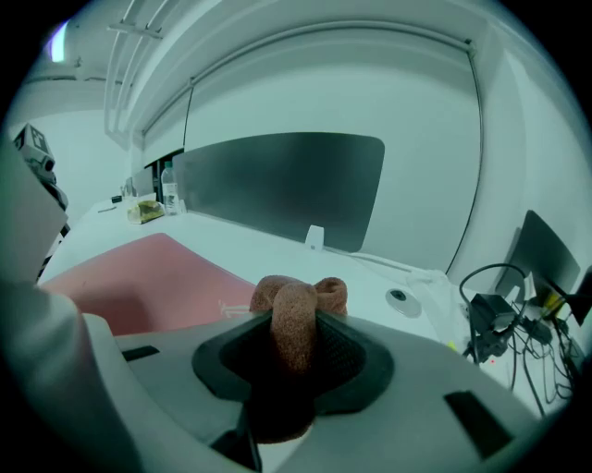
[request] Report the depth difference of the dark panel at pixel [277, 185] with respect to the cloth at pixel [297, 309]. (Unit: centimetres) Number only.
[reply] 22.1
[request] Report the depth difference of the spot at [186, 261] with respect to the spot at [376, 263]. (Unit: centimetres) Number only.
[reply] -6.8
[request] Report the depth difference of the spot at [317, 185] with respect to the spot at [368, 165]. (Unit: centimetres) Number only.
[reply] 5.1
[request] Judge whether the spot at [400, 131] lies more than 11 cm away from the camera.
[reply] Yes
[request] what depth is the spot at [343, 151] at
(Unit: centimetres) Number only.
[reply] 23.3
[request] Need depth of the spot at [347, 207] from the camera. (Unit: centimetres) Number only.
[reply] 26.7
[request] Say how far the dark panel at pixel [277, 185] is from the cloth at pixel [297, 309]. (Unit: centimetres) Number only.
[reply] 28.5
